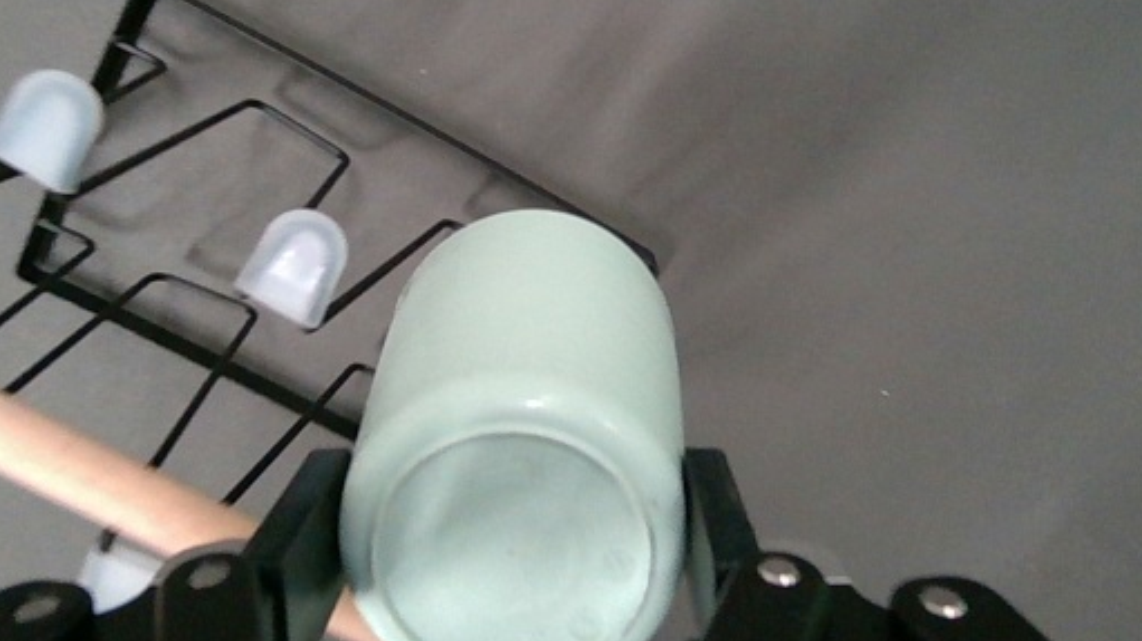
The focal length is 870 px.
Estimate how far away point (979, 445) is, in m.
0.383
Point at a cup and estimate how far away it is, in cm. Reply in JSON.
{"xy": [528, 438], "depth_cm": 12.8}
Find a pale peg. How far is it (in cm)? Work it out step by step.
Position in the image: (296, 264)
Edges: (272, 312), (322, 213)
Span in the image = √((322 - 272)² + (312 - 213)²) = 111 px
Real span ≈ 2.6 cm
Distance from the camera = focal length · real span / span in the image = 870 · 2.6 / 111 = 20.4 cm
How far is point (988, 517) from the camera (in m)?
0.391
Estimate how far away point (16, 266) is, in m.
0.347
